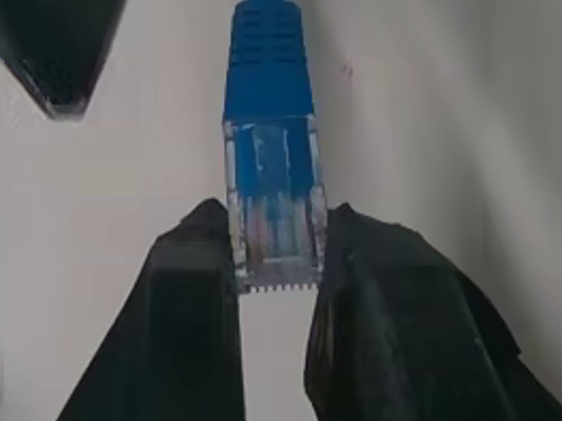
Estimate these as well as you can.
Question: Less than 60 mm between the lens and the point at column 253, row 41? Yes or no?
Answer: no

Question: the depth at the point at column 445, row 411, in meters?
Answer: 0.066 m

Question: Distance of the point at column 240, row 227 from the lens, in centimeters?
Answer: 9.2 cm

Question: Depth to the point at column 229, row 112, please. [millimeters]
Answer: 98 mm

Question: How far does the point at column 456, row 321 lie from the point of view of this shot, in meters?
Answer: 0.074 m

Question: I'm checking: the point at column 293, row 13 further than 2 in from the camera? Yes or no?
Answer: yes

